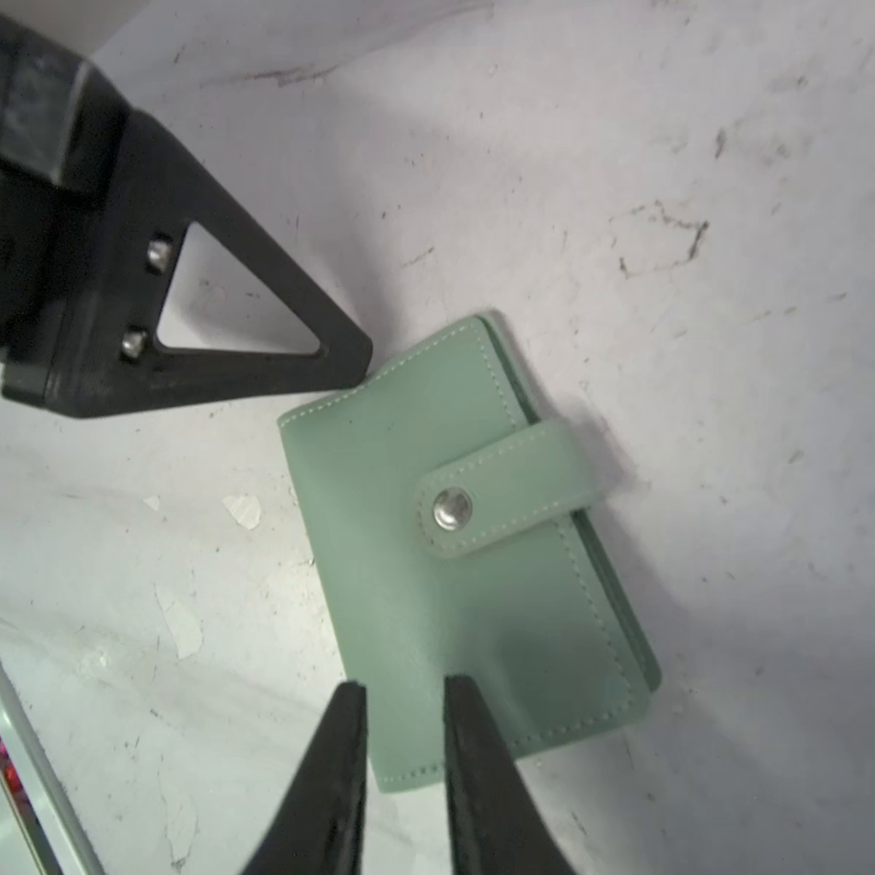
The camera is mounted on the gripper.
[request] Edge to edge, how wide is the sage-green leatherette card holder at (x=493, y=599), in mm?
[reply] 79 mm.
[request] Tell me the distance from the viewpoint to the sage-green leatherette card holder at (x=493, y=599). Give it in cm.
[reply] 12.8 cm.
